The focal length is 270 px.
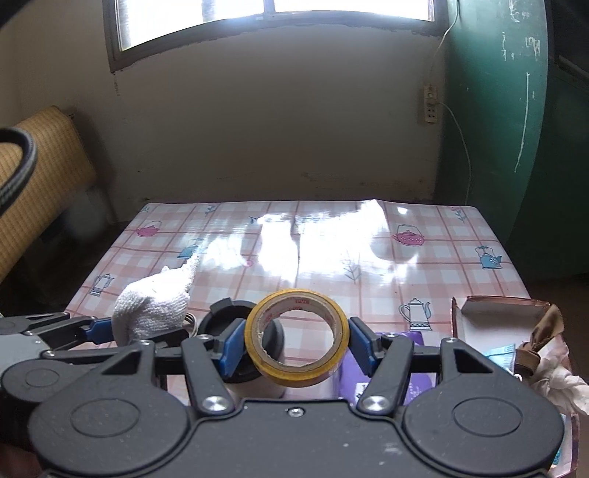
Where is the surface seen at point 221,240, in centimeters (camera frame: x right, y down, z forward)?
(-15.0, -3.6, 53.0)

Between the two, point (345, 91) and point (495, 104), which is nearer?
point (495, 104)

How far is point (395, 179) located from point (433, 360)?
1202 millimetres

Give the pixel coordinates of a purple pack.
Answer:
(412, 386)

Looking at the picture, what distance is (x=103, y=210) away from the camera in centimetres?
114.4

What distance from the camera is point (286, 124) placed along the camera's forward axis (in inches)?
39.33

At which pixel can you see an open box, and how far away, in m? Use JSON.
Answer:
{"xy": [504, 324], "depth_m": 0.317}

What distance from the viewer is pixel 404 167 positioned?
3.617 ft

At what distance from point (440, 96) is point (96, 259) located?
70.77 inches

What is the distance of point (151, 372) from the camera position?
6.8cm

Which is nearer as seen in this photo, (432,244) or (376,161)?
(432,244)

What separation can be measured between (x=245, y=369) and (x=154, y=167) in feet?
3.92

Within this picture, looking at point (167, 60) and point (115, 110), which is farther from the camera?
point (115, 110)

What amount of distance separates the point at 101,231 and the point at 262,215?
3.892 ft

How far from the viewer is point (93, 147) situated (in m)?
0.99

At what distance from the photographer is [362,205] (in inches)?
22.94

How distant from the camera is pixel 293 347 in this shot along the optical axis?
0.35 metres

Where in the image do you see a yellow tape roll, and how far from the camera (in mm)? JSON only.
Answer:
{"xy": [296, 338], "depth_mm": 356}

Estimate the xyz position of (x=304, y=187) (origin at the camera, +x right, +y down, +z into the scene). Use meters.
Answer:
(0.034, -0.313, 1.189)

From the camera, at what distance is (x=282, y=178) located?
1158 millimetres
